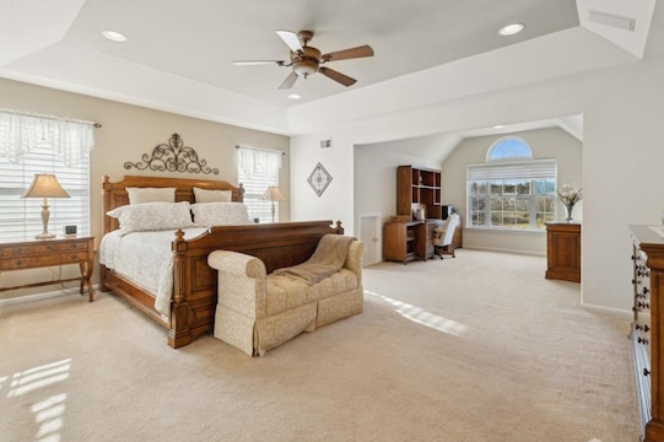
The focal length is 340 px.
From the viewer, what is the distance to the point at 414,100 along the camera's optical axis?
4.64 m

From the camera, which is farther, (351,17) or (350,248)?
(350,248)

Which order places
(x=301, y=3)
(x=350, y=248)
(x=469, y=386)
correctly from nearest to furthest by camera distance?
(x=469, y=386) < (x=301, y=3) < (x=350, y=248)

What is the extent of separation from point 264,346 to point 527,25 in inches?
144

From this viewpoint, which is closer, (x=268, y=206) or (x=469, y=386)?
(x=469, y=386)

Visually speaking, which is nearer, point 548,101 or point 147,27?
point 147,27

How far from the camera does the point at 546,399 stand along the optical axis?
6.78 ft

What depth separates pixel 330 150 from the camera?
6.14 metres

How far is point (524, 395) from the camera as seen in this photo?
6.89 feet

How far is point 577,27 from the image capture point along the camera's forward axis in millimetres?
3193

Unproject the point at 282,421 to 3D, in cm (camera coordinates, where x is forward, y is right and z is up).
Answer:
(182, -27, -107)

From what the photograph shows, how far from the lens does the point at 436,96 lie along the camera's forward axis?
4.43 metres

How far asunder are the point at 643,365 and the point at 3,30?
5249 millimetres

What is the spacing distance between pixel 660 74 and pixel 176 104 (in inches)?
217

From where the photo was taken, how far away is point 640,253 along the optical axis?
7.41 ft

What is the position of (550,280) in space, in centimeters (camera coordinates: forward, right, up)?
(516, 326, -89)

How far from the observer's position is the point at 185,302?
2.73 meters

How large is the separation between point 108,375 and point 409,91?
4428mm

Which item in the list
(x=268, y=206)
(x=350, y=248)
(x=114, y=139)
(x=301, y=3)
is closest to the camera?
(x=301, y=3)

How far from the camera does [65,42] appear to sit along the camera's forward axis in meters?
3.35

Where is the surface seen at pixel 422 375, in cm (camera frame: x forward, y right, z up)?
(234, 62, -105)

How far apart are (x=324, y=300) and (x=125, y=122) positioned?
3723 mm

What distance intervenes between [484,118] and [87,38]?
459 cm
